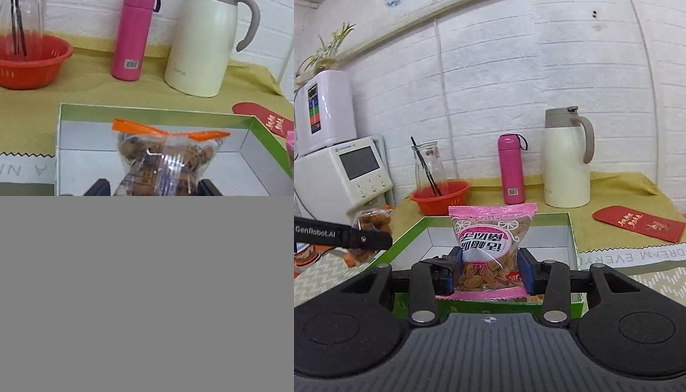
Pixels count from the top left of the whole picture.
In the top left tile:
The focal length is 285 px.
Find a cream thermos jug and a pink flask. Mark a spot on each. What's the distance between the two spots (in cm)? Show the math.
Cream thermos jug: pixel (208, 35), depth ≈ 55.7 cm
Pink flask: pixel (134, 33), depth ≈ 55.6 cm
Offset across the image ≈ 15.2 cm
Depth offset = 55.7 - 55.6 = 0.1 cm
Total distance = sqrt(offset across the image^2 + depth offset^2) = sqrt(15.2^2 + 0.1^2) = 15.2 cm
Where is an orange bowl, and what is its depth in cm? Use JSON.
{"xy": [25, 66], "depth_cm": 41.5}
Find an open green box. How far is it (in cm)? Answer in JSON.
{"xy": [264, 131], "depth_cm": 38.9}
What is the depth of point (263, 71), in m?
0.746
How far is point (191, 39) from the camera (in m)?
0.572
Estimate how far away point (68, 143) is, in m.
0.350
